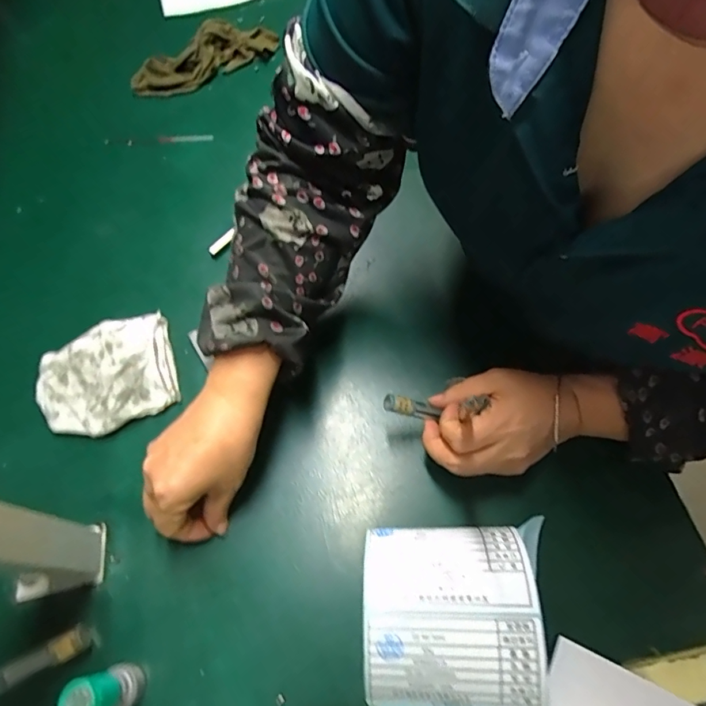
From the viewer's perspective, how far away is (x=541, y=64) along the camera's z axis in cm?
18.4

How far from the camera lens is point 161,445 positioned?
1.022 ft

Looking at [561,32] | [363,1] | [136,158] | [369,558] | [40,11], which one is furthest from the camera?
[40,11]

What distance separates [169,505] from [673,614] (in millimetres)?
346

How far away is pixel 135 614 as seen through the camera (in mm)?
330

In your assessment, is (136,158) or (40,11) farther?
(40,11)

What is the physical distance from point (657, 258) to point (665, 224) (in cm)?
1.5

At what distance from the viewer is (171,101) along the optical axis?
23.67 inches

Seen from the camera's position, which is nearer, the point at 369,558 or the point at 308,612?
the point at 369,558

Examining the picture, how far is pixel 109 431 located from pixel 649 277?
39.6 centimetres

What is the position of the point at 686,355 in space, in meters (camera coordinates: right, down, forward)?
(0.181, 0.001, 0.252)

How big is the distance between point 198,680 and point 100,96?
46.27 inches

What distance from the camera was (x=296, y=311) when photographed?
0.33 m

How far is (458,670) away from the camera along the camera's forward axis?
0.26 m

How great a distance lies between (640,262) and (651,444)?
0.561 feet

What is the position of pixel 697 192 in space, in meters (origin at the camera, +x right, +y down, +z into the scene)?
(0.131, -0.061, 0.175)

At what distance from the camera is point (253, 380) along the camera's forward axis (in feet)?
1.01

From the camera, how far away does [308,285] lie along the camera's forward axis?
331 millimetres

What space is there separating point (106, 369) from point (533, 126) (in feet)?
1.22

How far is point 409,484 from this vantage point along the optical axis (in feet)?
1.20

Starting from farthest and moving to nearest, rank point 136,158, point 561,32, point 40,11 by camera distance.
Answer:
point 40,11 > point 136,158 > point 561,32

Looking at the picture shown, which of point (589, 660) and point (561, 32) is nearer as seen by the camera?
point (561, 32)

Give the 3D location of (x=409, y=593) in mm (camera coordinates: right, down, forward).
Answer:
(33, 143, 276)
